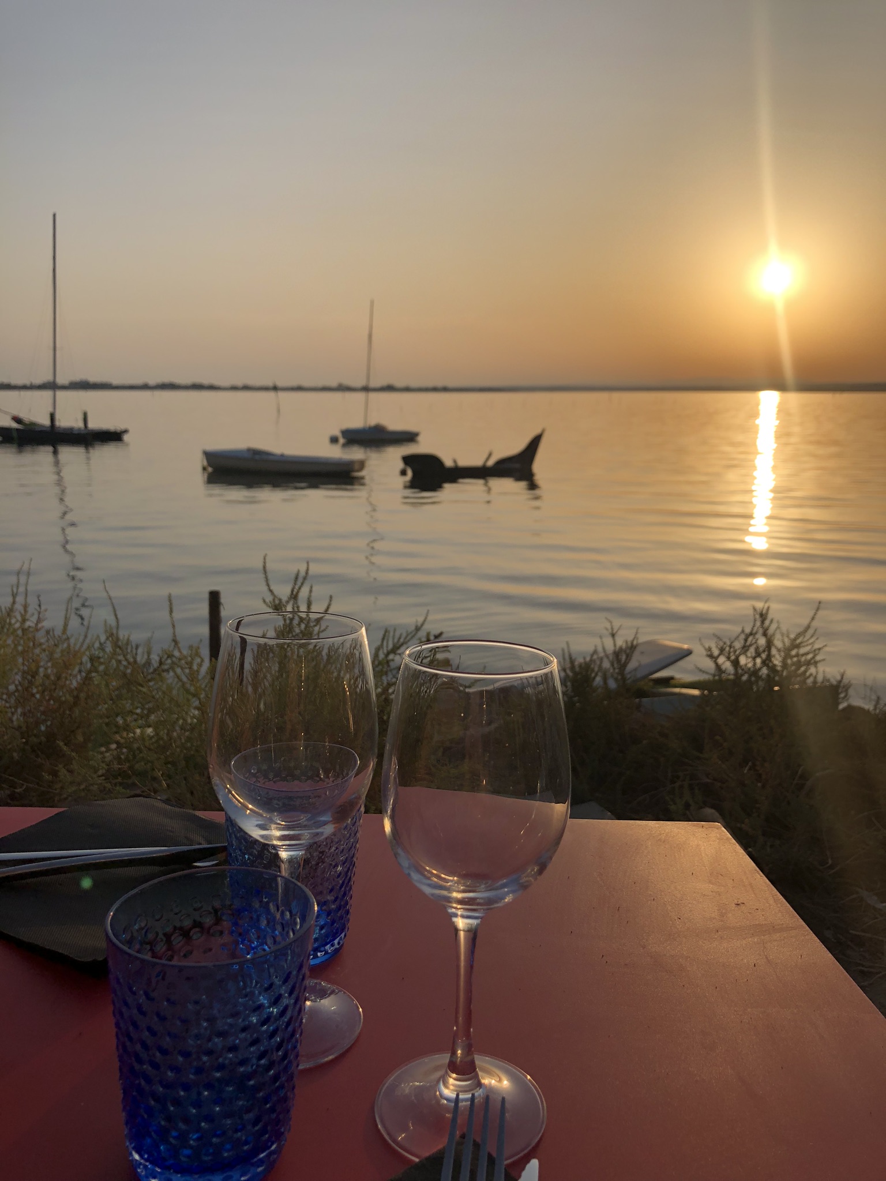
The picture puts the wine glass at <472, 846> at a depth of 59.3 centimeters.
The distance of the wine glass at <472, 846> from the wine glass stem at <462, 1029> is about 8.8 centimeters.
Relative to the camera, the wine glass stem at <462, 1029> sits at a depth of 59.4 centimeters.
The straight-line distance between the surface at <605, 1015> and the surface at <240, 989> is 17.6 centimeters.
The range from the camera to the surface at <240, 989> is 58.4 centimeters.
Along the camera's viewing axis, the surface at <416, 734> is 59.2 centimeters out.
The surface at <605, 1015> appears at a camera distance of 60.4 centimeters.
